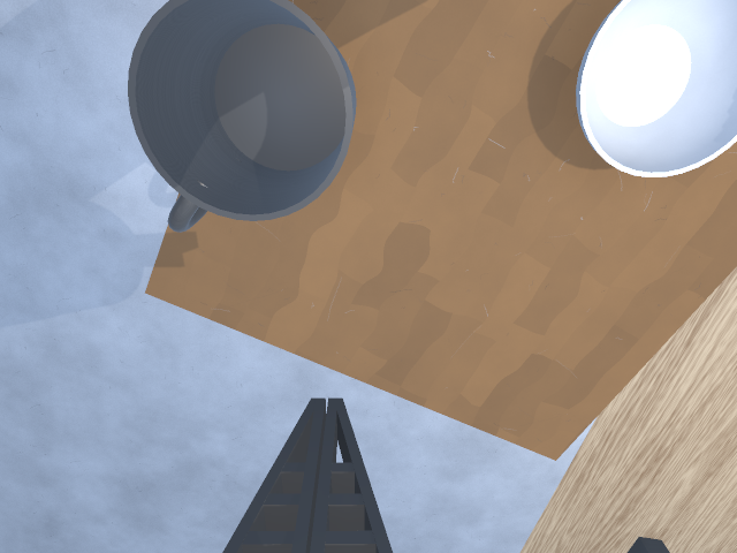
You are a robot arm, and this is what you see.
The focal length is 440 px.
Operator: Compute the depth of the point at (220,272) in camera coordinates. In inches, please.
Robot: 12.8 inches
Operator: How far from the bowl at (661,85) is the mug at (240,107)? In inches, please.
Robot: 10.4 inches
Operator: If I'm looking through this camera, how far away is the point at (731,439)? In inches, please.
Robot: 56.9 inches
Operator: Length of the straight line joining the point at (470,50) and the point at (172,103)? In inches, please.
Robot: 6.9 inches
